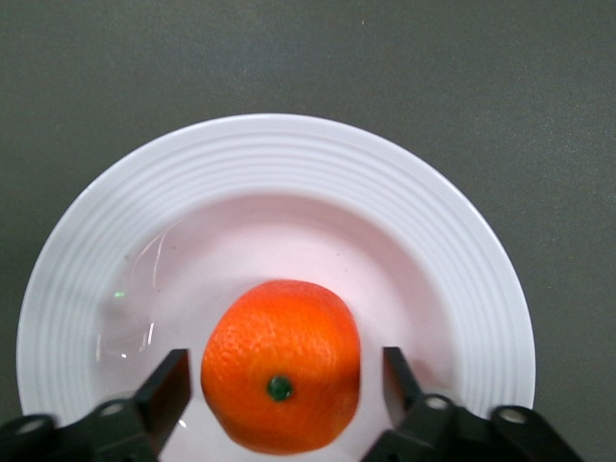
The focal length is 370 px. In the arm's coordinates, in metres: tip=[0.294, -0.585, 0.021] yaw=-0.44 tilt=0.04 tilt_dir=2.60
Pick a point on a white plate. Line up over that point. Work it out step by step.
White plate: pixel (227, 204)
Where the gripper would land: (287, 376)
Offset right in the image: about -0.025 m
Offset up in the image: about 0.076 m
Image right, in the arm's axes = (cos(yaw), sin(yaw)) = (cos(-0.44), sin(-0.44)) = (0.905, -0.426)
Image up, in the arm's axes = (-sin(yaw), cos(yaw)) = (0.426, 0.905)
Move = offset right * image right + offset up * image up = -0.025 * (0.905, -0.426) + 0.076 * (0.426, 0.905) = (0.010, 0.079) m
Goal = tip + move = (0.294, -0.585) + (0.010, 0.079) = (0.304, -0.506) m
Distance to move = sqrt(0.010^2 + 0.079^2) = 0.080 m
Lined up before the move (within 0.02 m)? 0.080 >= 0.02, so no
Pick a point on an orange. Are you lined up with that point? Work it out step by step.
Orange: pixel (281, 363)
Where the gripper would land: (287, 376)
Offset right in the image: about 0.002 m
Offset up in the image: about 0.021 m
Image right, in the arm's axes = (cos(yaw), sin(yaw)) = (cos(-0.44), sin(-0.44)) = (0.905, -0.426)
Image up, in the arm's axes = (-sin(yaw), cos(yaw)) = (0.426, 0.905)
Move = offset right * image right + offset up * image up = 0.002 * (0.905, -0.426) + 0.021 * (0.426, 0.905) = (0.011, 0.018) m
Goal = tip + move = (0.294, -0.585) + (0.011, 0.018) = (0.305, -0.567) m
Distance to move = sqrt(0.011^2 + 0.018^2) = 0.021 m
Lined up (within 0.02 m)? 0.021 >= 0.02, so no
